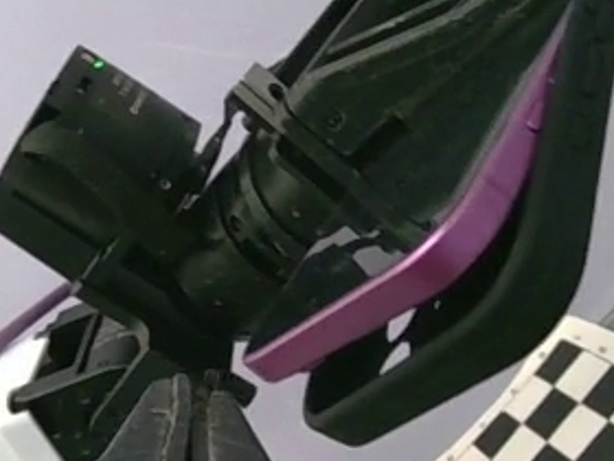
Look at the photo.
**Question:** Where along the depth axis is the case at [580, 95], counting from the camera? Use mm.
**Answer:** 167 millimeters.

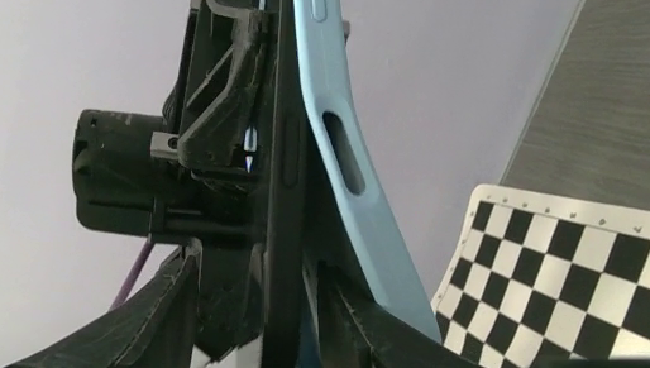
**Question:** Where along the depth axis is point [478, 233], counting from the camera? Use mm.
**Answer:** 684 millimeters.

